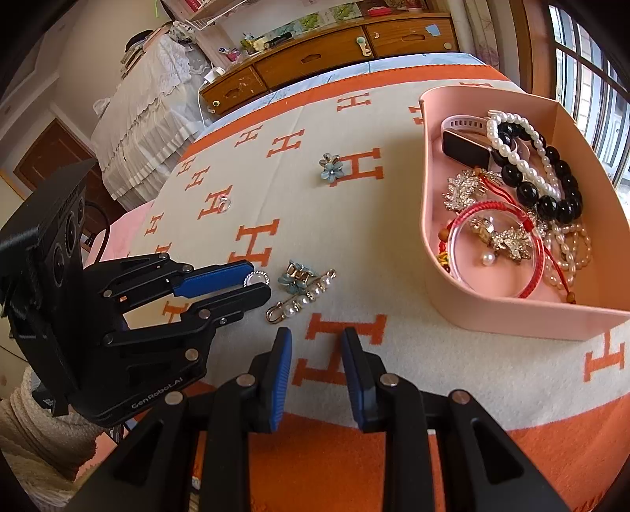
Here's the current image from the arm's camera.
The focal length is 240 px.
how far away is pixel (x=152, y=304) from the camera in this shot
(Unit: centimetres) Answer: 23.2 cm.
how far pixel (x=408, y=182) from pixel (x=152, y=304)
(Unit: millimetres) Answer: 288 mm.
